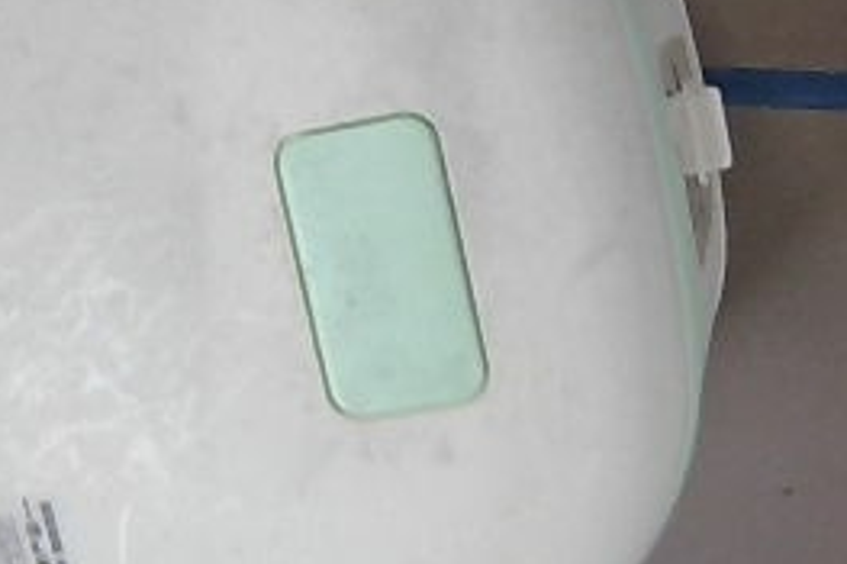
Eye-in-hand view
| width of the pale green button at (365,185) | 25 mm |
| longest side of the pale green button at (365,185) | 45 mm |
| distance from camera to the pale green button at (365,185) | 225 mm |
